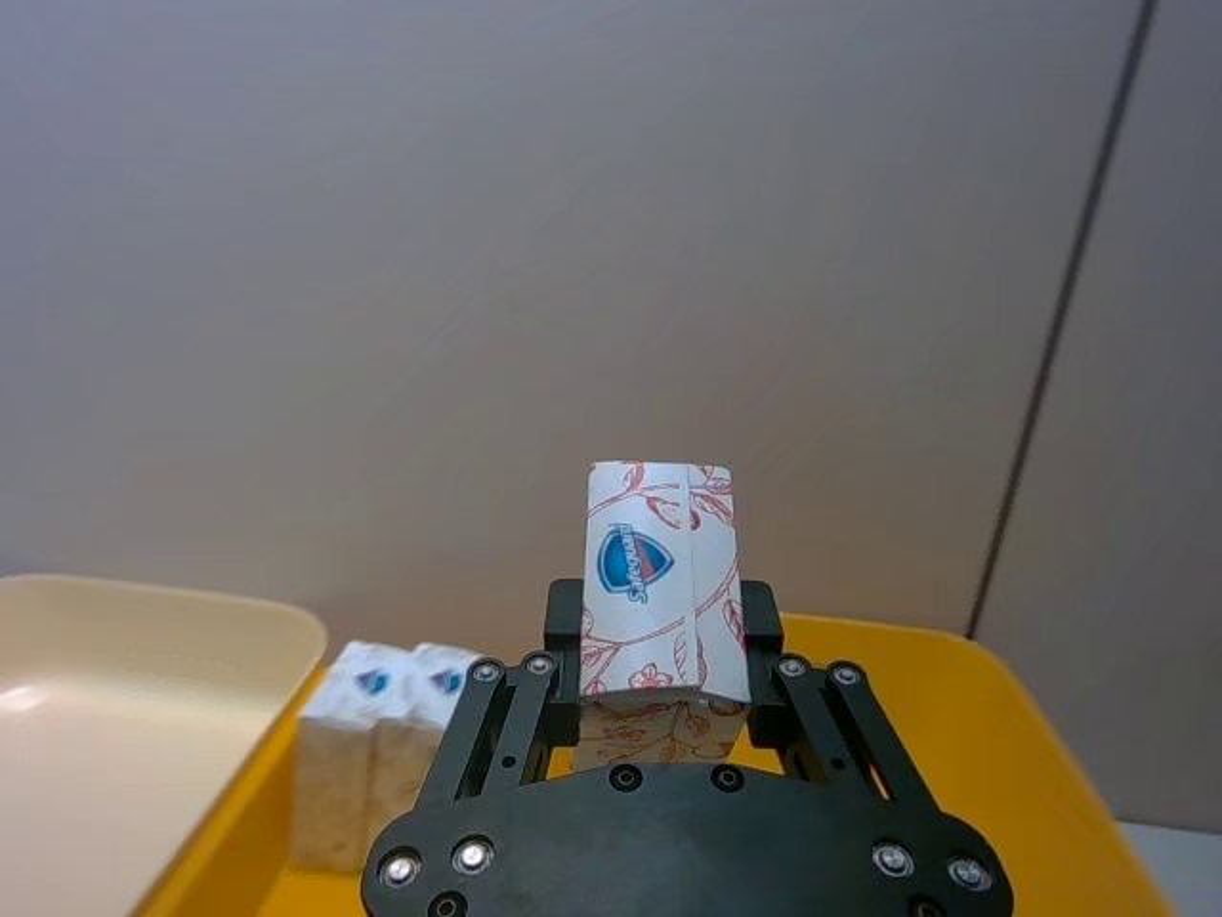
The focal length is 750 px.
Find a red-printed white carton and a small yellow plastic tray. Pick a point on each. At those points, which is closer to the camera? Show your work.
Red-printed white carton: pixel (663, 660), depth ≈ 14.9 cm
Small yellow plastic tray: pixel (999, 768), depth ≈ 39.1 cm
Compare the depths: 14.9 < 39.1
Closer to the camera: red-printed white carton
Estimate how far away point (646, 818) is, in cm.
11.3
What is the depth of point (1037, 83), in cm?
32.7
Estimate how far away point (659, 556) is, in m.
0.160
